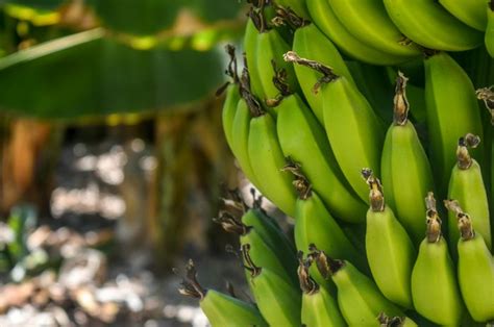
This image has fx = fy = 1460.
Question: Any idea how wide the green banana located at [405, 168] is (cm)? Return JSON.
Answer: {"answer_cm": 3.6}

